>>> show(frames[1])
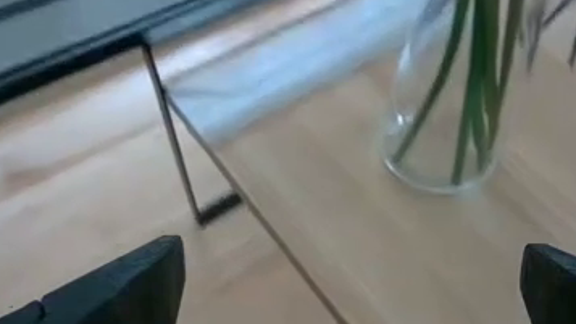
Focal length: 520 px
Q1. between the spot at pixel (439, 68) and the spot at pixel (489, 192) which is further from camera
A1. The spot at pixel (489, 192)

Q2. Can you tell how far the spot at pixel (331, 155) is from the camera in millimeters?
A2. 258 millimeters

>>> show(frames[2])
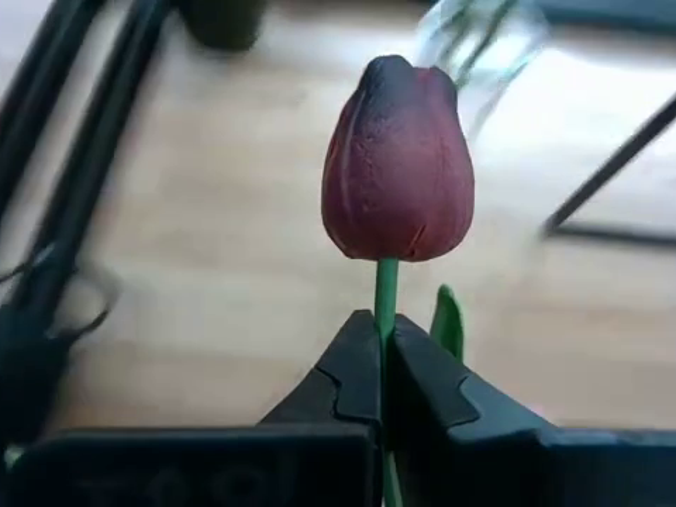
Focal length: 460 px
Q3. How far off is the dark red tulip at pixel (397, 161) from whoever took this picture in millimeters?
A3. 92 millimeters

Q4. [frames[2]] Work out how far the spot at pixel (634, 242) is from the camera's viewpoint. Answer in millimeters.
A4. 310 millimeters

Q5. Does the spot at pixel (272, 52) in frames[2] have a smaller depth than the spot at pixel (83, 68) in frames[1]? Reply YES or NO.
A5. YES

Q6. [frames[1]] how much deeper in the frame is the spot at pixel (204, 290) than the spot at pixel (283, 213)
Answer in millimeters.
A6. 133 millimeters

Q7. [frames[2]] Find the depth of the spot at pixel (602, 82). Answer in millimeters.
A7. 365 millimeters

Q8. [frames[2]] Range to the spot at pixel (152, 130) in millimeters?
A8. 328 millimeters

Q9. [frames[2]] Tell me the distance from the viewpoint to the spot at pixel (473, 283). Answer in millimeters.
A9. 293 millimeters

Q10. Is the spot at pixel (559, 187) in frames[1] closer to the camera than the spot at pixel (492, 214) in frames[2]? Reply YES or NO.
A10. YES

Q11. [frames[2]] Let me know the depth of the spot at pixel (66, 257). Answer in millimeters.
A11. 277 millimeters

